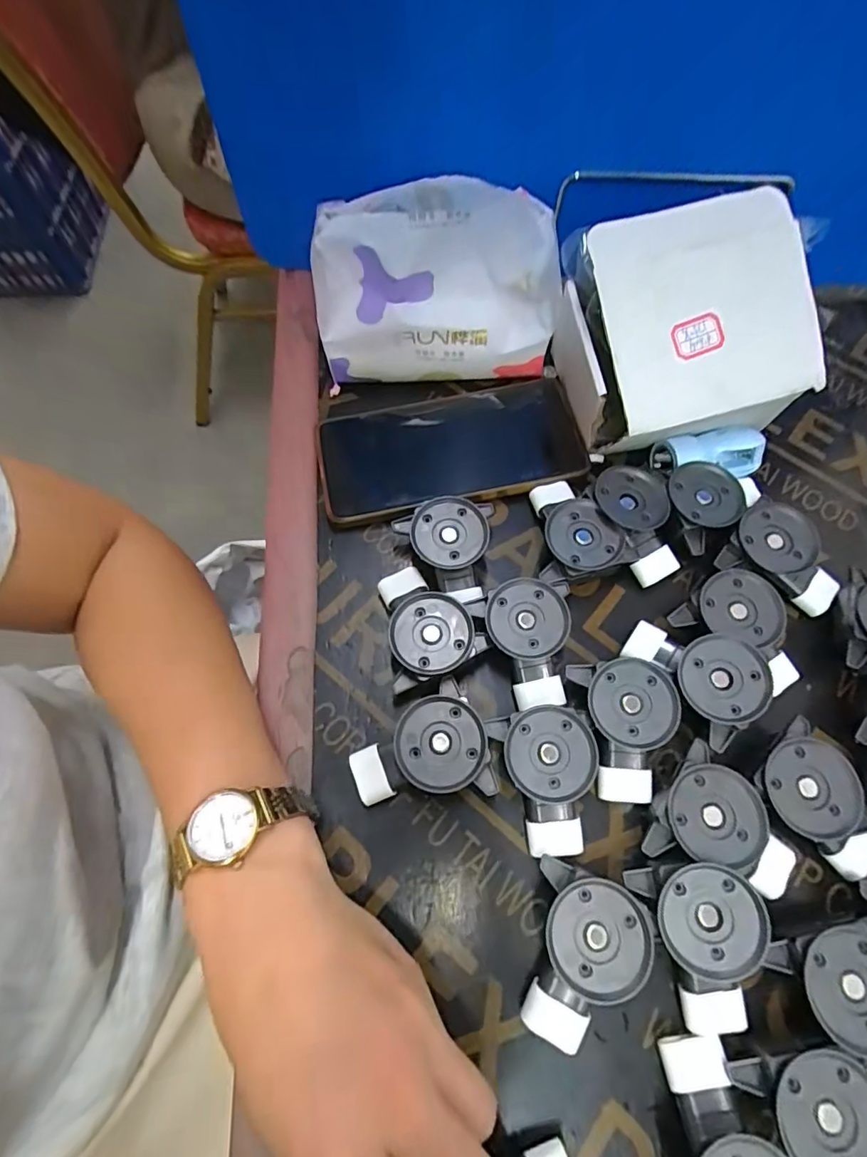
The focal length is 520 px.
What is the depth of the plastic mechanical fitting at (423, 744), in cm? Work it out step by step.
Edges: (348, 758), (491, 758)
True span ≈ 7.0 cm
Span in pixels = 491 − 348 = 143 px
Depth = focal length × true span ÷ span in pixels = 520 × 7.0 ÷ 143 = 25.5 cm
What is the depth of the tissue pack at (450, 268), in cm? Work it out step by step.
Edges: (312, 279), (561, 280)
True span ≈ 15.4 cm
Span in pixels = √((561 − 312)² + (280 − 279)²) = 249 px
Depth = focal length × true span ÷ span in pixels = 520 × 15.4 ÷ 249 = 32.2 cm
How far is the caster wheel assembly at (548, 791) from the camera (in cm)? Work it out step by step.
Edges: (530, 708), (581, 854)
True span ≈ 7.4 cm
Span in pixels = √((581 − 530)² + (854 − 708)²) = 155 px
Depth = focal length × true span ÷ span in pixels = 520 × 7.4 ÷ 155 = 24.8 cm
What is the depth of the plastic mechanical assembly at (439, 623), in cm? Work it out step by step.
Edges: (409, 566), (409, 692)
True span ≈ 6.9 cm
Span in pixels = 692 − 566 = 126 px
Depth = focal length × true span ÷ span in pixels = 520 × 6.9 ÷ 126 = 28.5 cm
